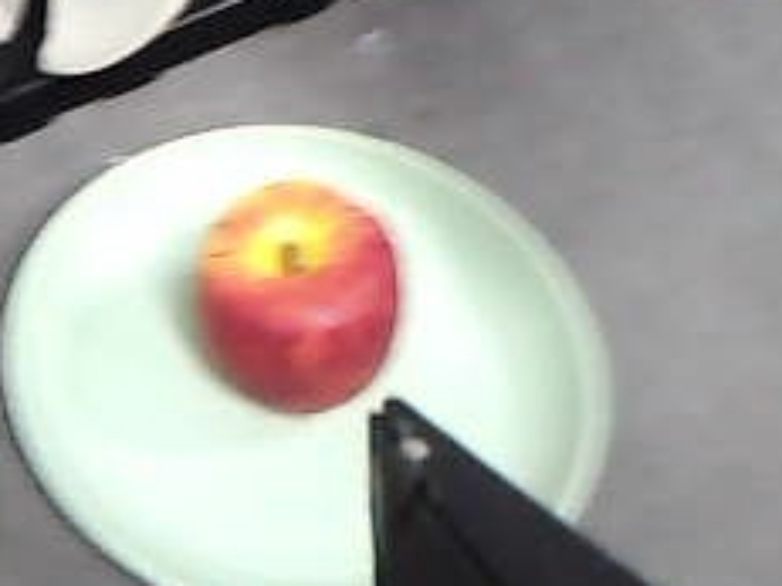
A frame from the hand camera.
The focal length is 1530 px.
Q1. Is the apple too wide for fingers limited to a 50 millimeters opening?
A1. Yes.

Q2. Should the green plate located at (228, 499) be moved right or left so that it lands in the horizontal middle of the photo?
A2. right

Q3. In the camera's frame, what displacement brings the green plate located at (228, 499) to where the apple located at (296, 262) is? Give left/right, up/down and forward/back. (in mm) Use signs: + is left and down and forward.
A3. [-22, -79, -10]

